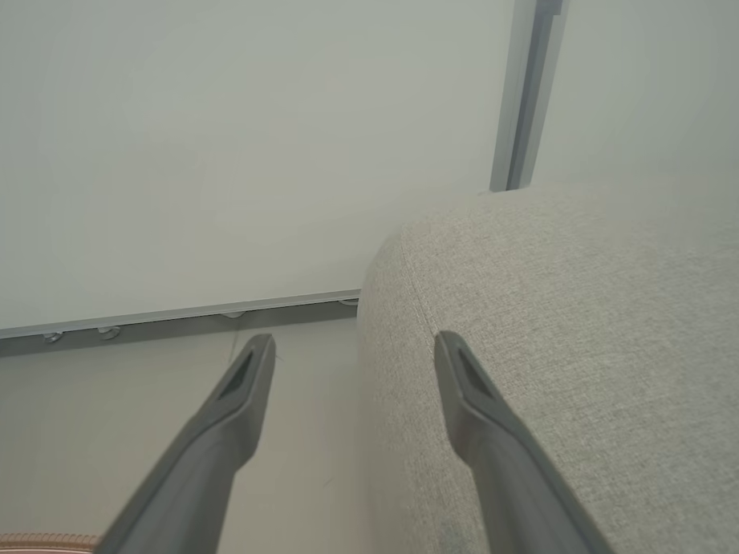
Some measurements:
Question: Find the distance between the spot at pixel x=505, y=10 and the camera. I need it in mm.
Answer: From the viewpoint of this photo, the spot at pixel x=505, y=10 is 533 mm away.

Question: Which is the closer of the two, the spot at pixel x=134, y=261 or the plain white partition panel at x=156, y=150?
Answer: Looking at the spot at pixel x=134, y=261 and the plain white partition panel at x=156, y=150, the camera sits closer to the plain white partition panel at x=156, y=150.

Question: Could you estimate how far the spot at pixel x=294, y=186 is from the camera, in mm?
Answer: Measured from the camera, the spot at pixel x=294, y=186 is 608 mm away.

